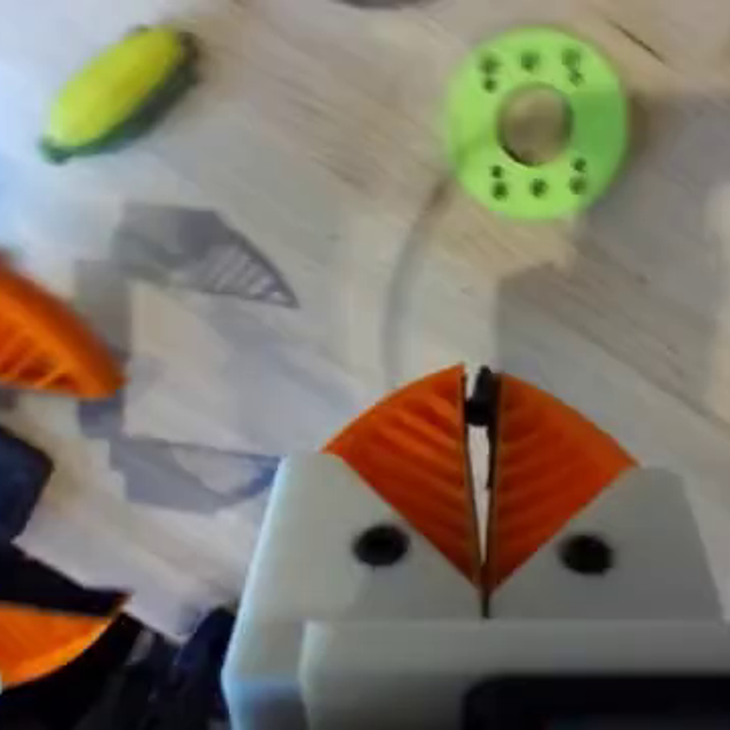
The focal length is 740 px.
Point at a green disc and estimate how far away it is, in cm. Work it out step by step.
Position in the image: (534, 61)
Edges: (447, 123), (627, 123)
Apparent size = 627 - 447 = 180 px
True size ≈ 8.6 cm
Depth = focal length * true size / apparent size = 740 * 8.6 / 180 = 35.4 cm
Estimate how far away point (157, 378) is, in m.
0.43
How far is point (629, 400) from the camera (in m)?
0.41
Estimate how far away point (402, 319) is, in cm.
40.7
